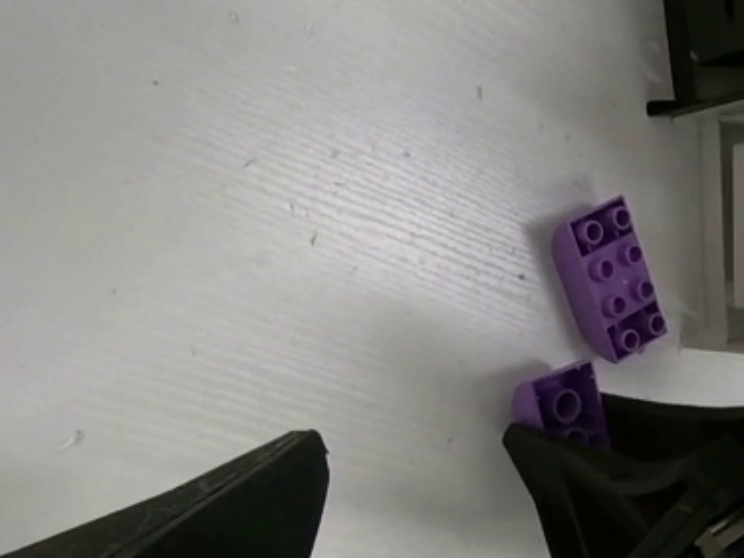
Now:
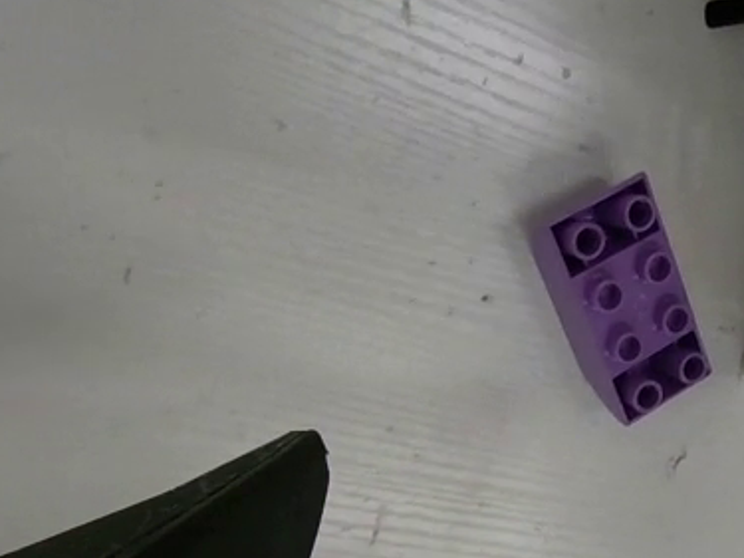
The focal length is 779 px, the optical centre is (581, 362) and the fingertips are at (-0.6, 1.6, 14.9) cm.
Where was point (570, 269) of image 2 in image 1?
[581, 251]
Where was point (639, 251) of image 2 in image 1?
[622, 243]
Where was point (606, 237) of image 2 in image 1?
[603, 231]
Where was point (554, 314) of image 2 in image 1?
[563, 293]
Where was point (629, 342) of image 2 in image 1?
[619, 301]
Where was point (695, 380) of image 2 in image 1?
[659, 333]
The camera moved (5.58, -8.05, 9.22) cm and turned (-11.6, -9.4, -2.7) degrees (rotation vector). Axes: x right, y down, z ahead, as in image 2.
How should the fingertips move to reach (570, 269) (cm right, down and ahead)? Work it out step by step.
Same point in image 1: (581, 251)
Lens distortion: small
With the camera's turn undone = (581, 251) rotated by (11.6, 9.4, 2.7) degrees = (723, 83)
Shift in y = 83 - 269 = -186 px
Pixels from centre = 83 - 362 = -279 px
Depth = (focal length · move down - pixels from centre · move ahead) / shift = (779 · (-8.05) - (-279) · 9.22) / (-186) = (-6270.95 - (-2572.38)) / (-186) = -3698.57 / (-186) = 19.9 cm
Right of the camera = (x - centre x) · depth / focal length = (570 - 581) · 19.9 / 779 = -0.3 cm
Down from the camera = (y - centre y) · depth / focal length = (269 - 362) · 19.9 / 779 = -2.4 cm
Offset = (right, down, depth) - fingertips = (-0.3, -2.4, 19.9) - (-0.6, 1.6, 14.9) = (0.3, -4.0, 5.0) cm
Would closing now pinch that exact spot? no
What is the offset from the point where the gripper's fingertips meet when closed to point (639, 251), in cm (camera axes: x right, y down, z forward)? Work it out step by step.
Same point in image 1: (622, 243)
Lens distortion: small
With the camera's turn undone = (622, 243) rotated by (11.6, 9.4, 2.7) degrees = (769, 74)
Shift in y = 74 - 251 = -177 px
Pixels from centre = 74 - 362 = -288 px
Depth = (focal length · move down - pixels from centre · move ahead) / shift = (779 · (-8.05) - (-288) · 9.22) / (-177) = (-6270.95 - (-2655.36)) / (-177) = -3615.59 / (-177) = 20.4 cm
Right of the camera = (x - centre x) · depth / focal length = (639 - 581) · 20.4 / 779 = 1.5 cm
Down from the camera = (y - centre y) · depth / focal length = (251 - 362) · 20.4 / 779 = -2.9 cm
Offset = (right, down, depth) - fingertips = (1.5, -2.9, 20.4) - (-0.6, 1.6, 14.9) = (2.1, -4.5, 5.5) cm
Would closing now pinch that exact spot? no
